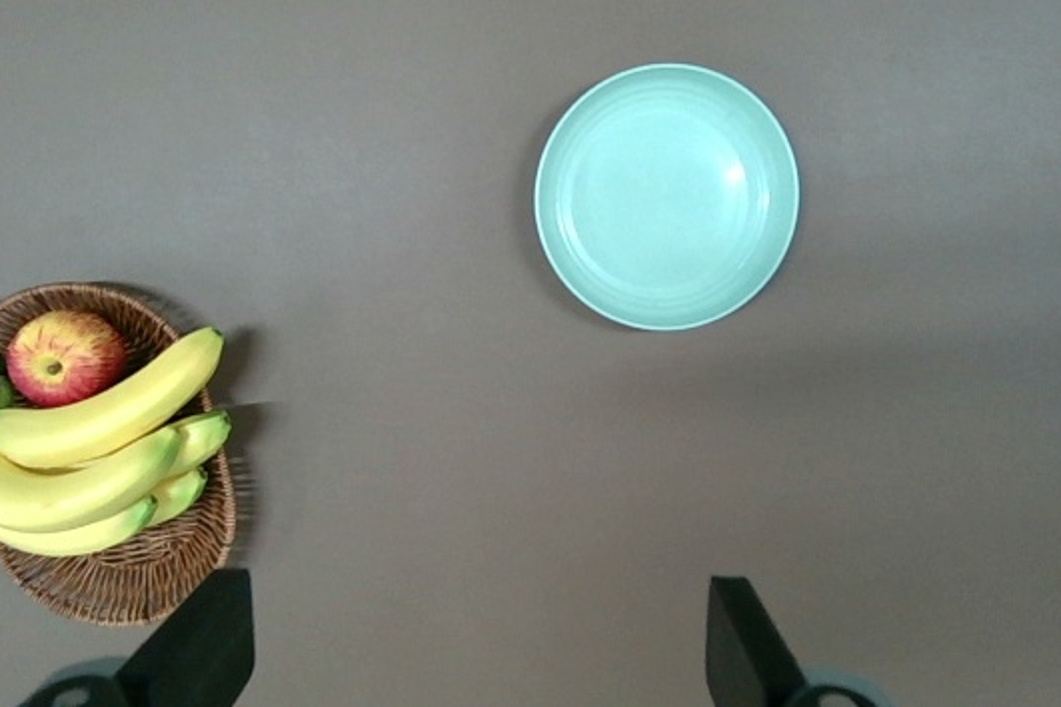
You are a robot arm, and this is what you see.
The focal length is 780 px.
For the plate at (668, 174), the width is 19.8cm.
